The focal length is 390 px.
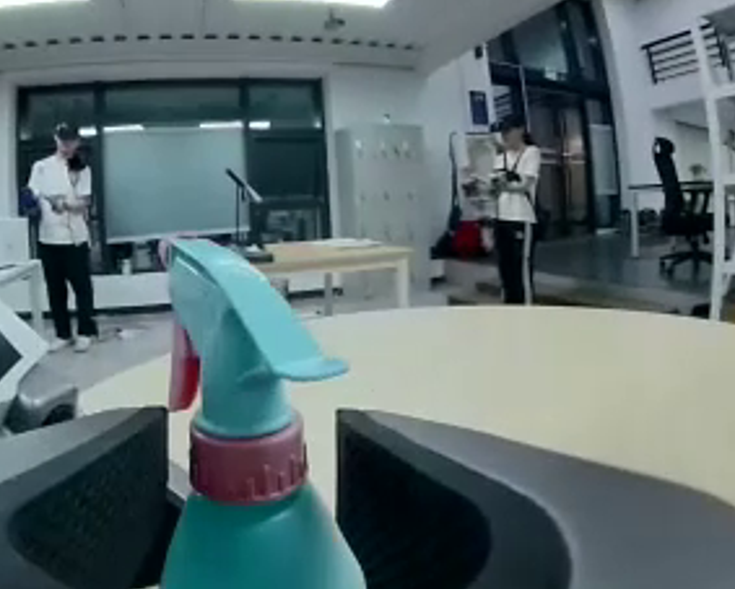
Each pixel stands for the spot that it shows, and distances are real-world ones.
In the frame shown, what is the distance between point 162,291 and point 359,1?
132.18 inches

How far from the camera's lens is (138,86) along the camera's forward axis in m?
3.333

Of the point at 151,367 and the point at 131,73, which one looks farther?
the point at 131,73

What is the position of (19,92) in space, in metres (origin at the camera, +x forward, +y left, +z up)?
(2.691, 3.601, 2.065)

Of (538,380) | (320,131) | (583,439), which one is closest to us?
(583,439)

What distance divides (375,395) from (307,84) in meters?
4.601

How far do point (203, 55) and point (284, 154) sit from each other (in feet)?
4.790

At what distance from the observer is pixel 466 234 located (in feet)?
16.061

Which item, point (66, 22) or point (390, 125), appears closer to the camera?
point (66, 22)

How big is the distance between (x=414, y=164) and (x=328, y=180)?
102.6 centimetres

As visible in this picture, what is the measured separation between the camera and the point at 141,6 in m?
2.386

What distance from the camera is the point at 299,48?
3764 millimetres

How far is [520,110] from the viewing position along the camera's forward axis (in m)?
5.518

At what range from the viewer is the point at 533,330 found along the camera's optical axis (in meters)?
0.691

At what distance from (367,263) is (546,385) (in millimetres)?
1403

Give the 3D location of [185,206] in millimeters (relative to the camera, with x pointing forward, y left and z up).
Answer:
(3876, 1957, 932)

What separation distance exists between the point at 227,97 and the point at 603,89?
637.0 centimetres

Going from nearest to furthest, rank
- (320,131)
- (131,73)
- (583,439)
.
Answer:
(583,439) → (131,73) → (320,131)

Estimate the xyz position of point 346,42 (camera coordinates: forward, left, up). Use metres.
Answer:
(3.936, 0.104, 2.835)

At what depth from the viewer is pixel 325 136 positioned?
14.410 feet

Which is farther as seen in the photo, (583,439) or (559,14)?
(559,14)

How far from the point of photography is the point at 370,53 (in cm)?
412.3

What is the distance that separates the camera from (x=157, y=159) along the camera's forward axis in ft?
11.877
